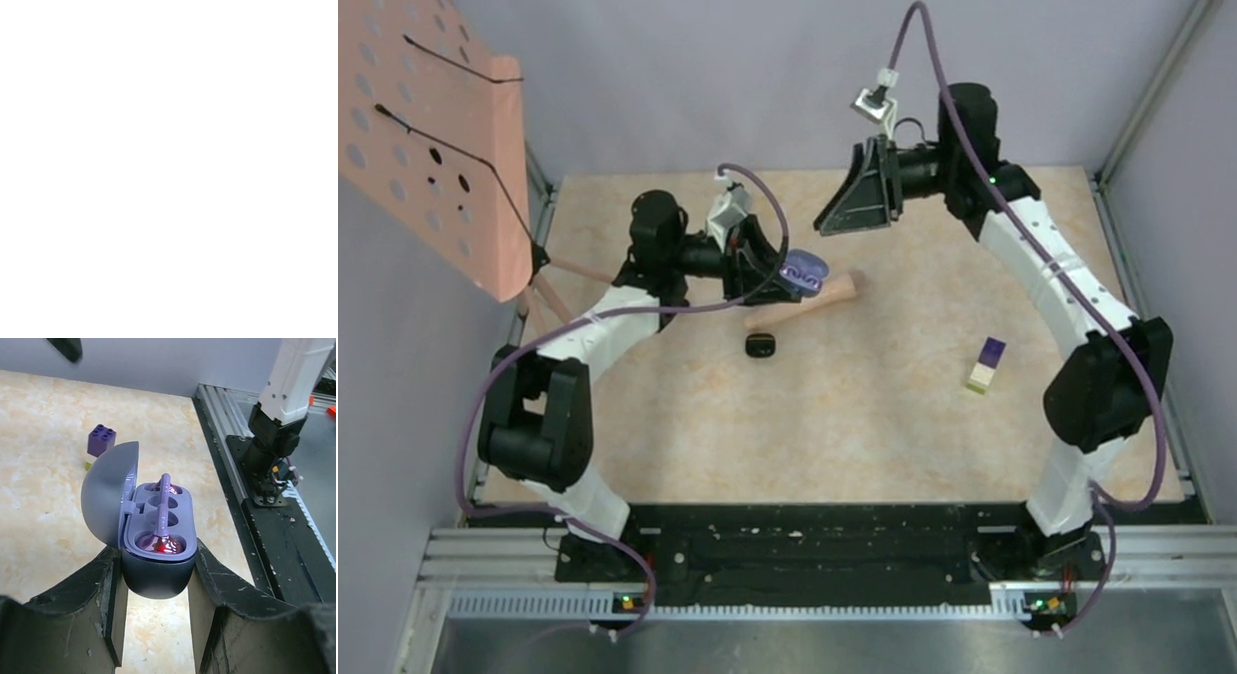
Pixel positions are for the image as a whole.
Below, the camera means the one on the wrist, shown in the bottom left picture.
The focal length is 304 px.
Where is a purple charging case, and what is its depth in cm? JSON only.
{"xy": [157, 569], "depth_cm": 10.3}
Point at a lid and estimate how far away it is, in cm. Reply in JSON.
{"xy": [111, 488], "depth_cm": 12.0}
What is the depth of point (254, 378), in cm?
81.6
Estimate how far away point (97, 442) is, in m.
0.462
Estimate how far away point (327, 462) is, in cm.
70.1
